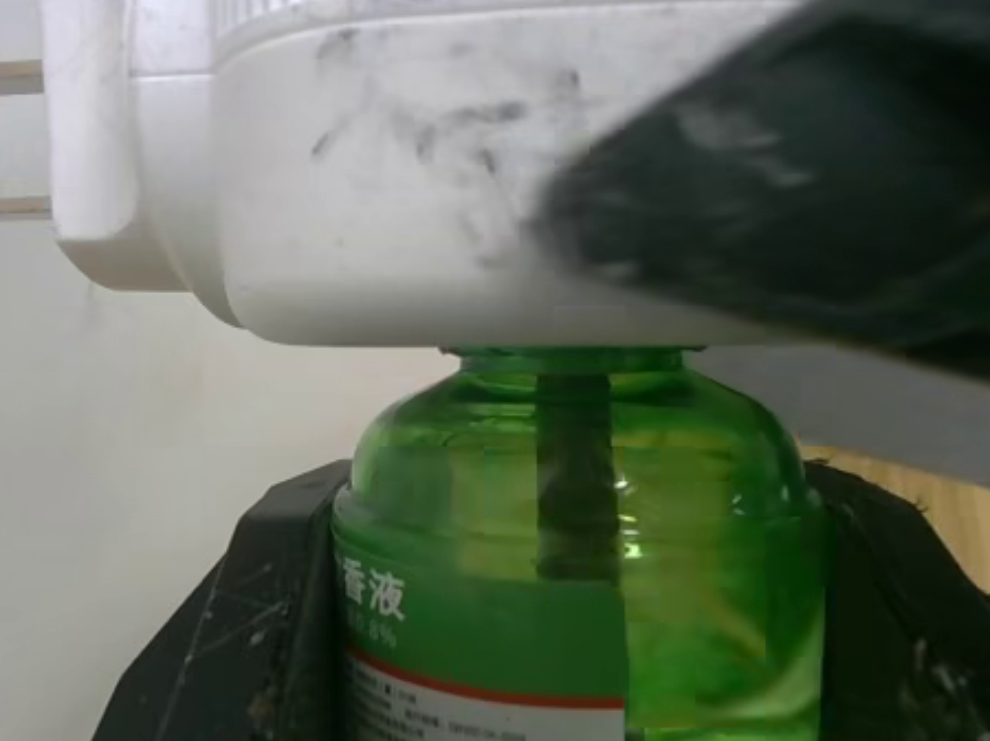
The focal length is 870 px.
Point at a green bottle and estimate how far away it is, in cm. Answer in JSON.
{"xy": [628, 684], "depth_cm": 6.4}
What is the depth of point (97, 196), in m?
0.065
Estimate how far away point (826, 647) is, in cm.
7.4
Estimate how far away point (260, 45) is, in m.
0.055
